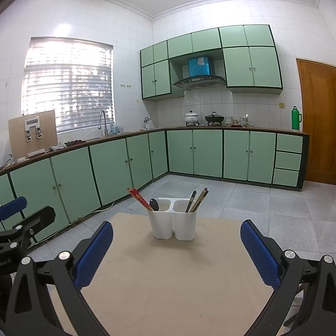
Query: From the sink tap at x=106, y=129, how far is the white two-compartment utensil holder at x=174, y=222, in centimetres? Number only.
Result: 195.7
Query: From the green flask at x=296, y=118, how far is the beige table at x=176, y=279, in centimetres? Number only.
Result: 228.7
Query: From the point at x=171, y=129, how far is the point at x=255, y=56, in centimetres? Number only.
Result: 174.2
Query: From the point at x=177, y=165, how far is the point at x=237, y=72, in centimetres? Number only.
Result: 174.4
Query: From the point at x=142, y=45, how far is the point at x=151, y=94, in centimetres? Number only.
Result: 122.6
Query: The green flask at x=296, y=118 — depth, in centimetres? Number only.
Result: 153.6
